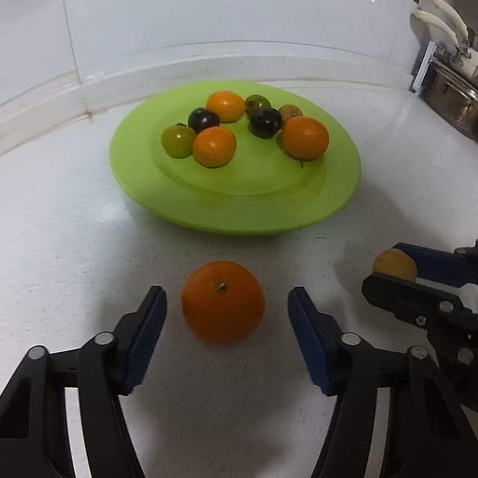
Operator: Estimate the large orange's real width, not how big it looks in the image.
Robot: 3.9 centimeters
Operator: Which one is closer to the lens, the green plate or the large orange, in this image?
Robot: the large orange
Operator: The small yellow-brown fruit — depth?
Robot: 10.5 centimeters
